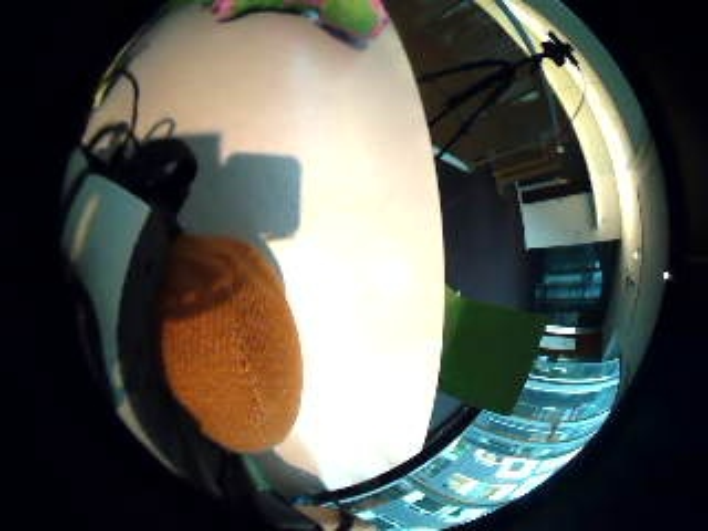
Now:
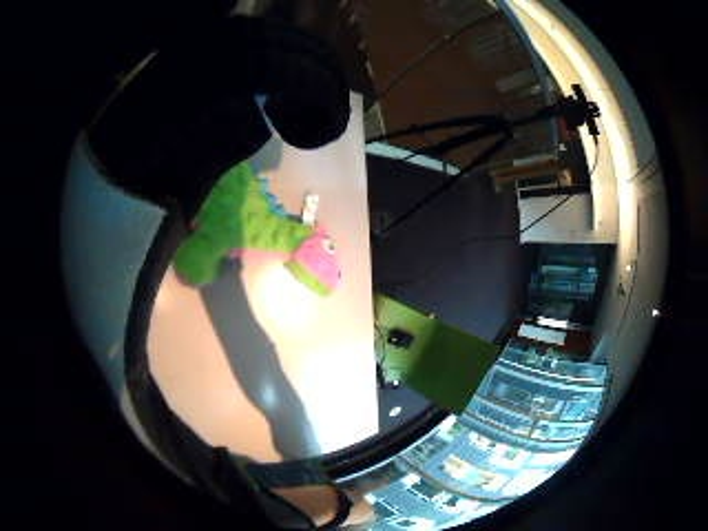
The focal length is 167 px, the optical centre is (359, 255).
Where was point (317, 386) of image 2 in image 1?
[339, 183]
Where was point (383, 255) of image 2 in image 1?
hidden
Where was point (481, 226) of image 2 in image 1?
[489, 226]
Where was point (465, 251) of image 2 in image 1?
[477, 248]
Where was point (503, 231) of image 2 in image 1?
[509, 237]
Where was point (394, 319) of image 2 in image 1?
hidden
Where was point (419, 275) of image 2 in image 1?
hidden
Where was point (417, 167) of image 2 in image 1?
hidden
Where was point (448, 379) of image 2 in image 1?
[492, 366]
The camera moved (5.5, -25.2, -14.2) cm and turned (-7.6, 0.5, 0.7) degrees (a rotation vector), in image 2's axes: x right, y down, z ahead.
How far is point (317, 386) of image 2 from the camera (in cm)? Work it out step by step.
In image 1: (339, 183)
Lens distortion: too large to triangulate
Depth ≈ 21.5 cm
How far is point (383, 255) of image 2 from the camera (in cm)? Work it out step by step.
In image 1: hidden, so can't triangulate
Depth ≈ 121.6 cm
